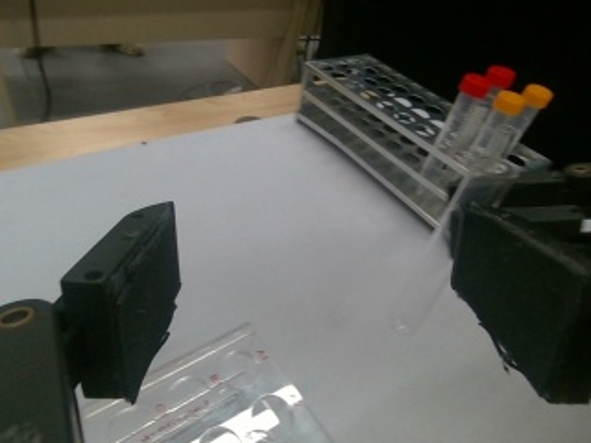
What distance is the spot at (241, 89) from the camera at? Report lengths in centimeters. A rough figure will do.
It's 212 centimeters away.
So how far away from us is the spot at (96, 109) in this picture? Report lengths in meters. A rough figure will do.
The spot at (96, 109) sits about 1.71 meters away.
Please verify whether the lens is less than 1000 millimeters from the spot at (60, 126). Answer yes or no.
yes
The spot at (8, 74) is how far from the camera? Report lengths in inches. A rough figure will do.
That's 67 inches.
